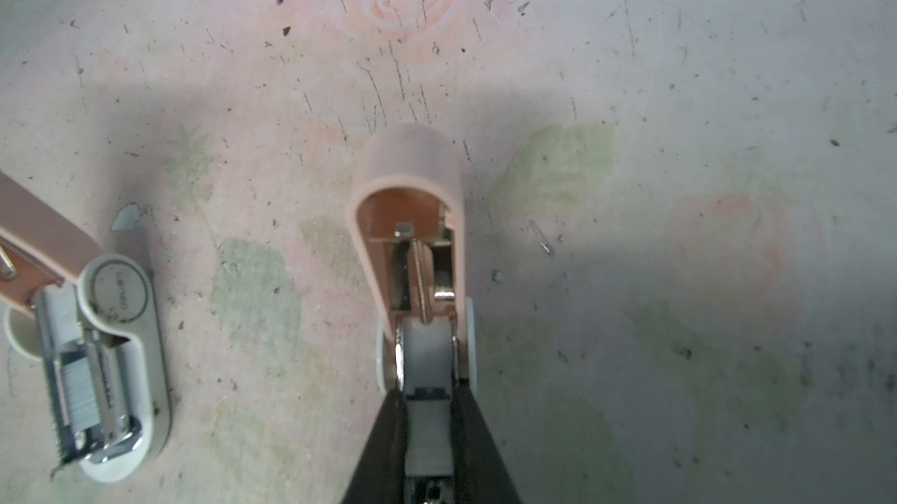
**Would a sideways shift to the camera's right take the gripper toward or away from the staples near [77, 384]?**
away from

**When the staples near [77, 384] is dragged toward the photo's centre, which side of it leads, right or left?**
right

